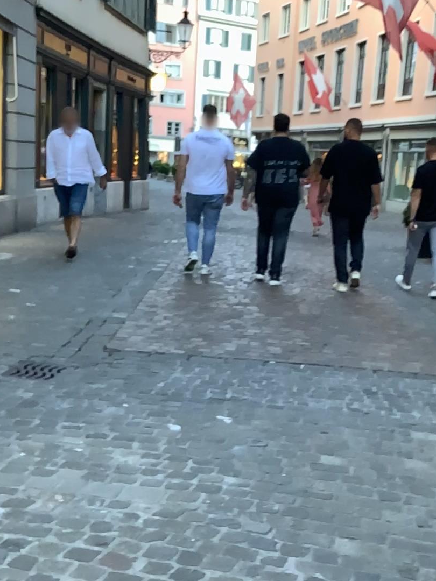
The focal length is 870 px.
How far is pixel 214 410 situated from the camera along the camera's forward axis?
4261 millimetres

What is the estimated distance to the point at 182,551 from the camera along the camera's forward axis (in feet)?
8.85

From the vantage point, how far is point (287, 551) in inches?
108

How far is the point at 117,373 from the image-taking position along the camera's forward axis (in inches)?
190

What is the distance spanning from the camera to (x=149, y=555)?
2.66 metres

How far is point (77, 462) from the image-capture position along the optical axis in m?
3.45

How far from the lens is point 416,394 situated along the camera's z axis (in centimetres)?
481

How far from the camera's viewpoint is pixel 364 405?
177 inches

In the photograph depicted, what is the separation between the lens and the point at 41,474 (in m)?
3.31
